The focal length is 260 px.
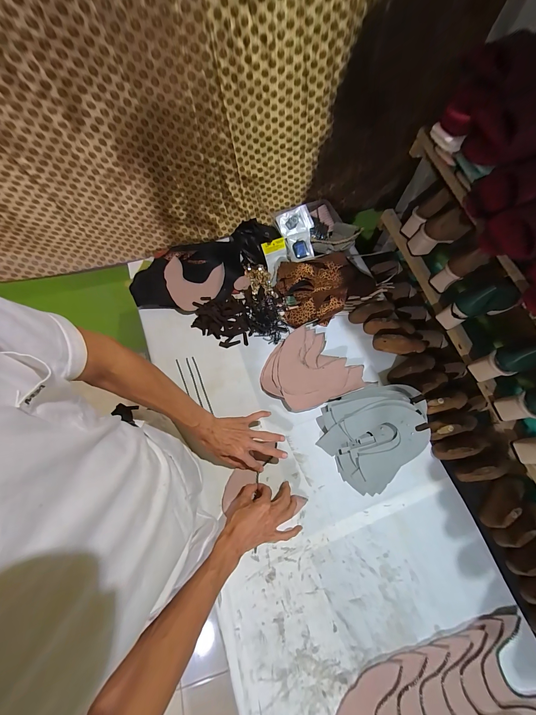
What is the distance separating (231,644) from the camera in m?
0.493

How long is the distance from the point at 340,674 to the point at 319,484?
12.50 inches

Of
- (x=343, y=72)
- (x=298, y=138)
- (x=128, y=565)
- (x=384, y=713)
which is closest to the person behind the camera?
(x=128, y=565)

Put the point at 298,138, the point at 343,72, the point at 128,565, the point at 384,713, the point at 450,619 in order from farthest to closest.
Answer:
1. the point at 298,138
2. the point at 343,72
3. the point at 450,619
4. the point at 384,713
5. the point at 128,565

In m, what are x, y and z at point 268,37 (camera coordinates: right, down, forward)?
(0.000, -0.634, 0.523)

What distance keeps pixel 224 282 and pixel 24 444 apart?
0.643 meters

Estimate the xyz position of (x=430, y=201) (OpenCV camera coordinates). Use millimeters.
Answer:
(402, -385, 654)

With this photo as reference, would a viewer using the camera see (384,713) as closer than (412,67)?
Yes

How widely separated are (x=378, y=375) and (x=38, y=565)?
69.6 centimetres

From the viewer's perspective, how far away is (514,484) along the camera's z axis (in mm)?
586

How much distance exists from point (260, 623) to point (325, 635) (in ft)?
0.420

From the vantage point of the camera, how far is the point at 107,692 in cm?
28.0

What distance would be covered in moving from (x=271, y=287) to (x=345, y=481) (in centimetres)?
53.5

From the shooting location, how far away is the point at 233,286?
0.768 m

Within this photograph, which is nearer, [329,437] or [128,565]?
[128,565]

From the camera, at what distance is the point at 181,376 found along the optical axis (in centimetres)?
68.2

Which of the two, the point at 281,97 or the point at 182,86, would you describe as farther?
the point at 281,97

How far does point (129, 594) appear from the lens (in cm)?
23.9

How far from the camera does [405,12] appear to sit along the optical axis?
0.530 meters

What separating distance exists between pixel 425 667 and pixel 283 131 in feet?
3.976

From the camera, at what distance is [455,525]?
1.922 feet

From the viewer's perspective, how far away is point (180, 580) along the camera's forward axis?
435mm

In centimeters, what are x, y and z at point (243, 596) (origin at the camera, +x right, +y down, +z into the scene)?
(-4.8, 47.6, 52.5)
